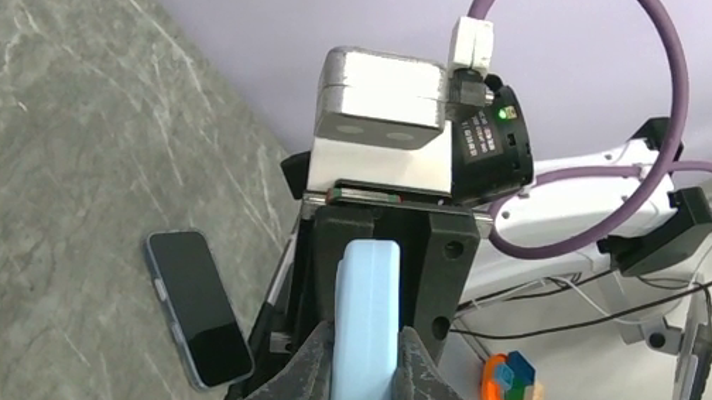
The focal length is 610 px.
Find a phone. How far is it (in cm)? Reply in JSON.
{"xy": [212, 348], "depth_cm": 55.0}
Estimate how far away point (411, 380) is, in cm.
10.4
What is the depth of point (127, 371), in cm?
47.9
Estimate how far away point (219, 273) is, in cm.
60.6
